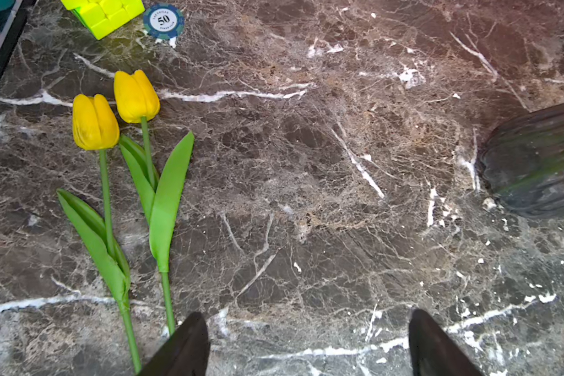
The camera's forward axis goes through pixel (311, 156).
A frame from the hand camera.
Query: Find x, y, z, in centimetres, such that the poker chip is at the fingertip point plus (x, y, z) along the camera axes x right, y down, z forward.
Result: (-15.0, -18.2, 22.7)
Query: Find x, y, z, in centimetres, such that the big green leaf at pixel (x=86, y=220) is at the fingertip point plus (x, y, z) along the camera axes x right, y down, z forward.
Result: (-18.0, 0.2, 15.8)
